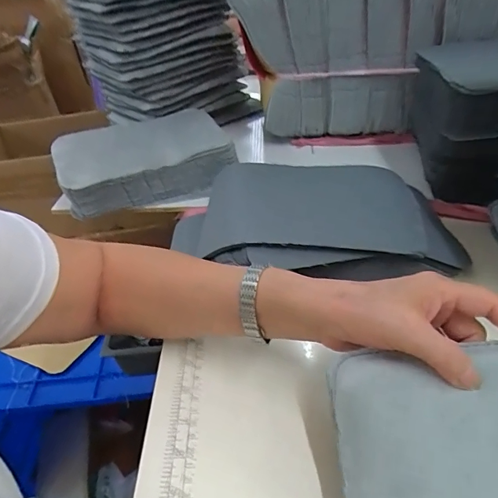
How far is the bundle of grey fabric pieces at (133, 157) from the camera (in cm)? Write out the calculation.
Opposite edges: (57, 180), (233, 145)
Real span: about 25.7 cm
Span in pixels = sqrt((233 - 57)^2 + (180 - 145)^2) = 179 px
Focal length: about 420 px
Distance = focal length * real span / span in pixels = 420 * 25.7 / 179 = 60.3 cm
